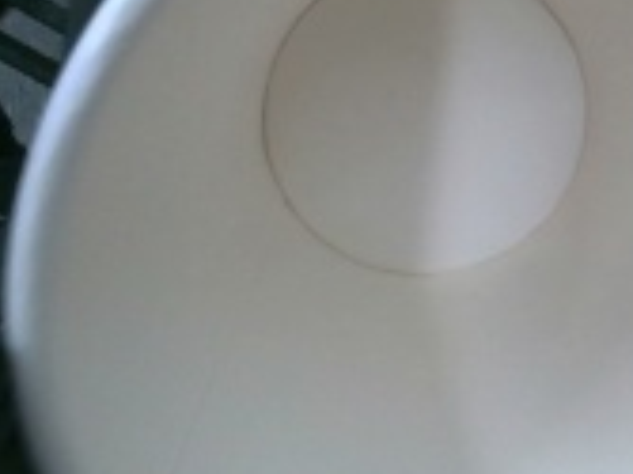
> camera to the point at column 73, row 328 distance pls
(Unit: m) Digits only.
0.066
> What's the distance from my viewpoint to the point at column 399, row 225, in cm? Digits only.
12.6
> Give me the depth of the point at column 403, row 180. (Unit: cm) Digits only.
12.4
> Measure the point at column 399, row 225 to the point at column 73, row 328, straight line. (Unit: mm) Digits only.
67
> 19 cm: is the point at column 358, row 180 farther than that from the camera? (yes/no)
No
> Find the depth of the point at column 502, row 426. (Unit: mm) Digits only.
97
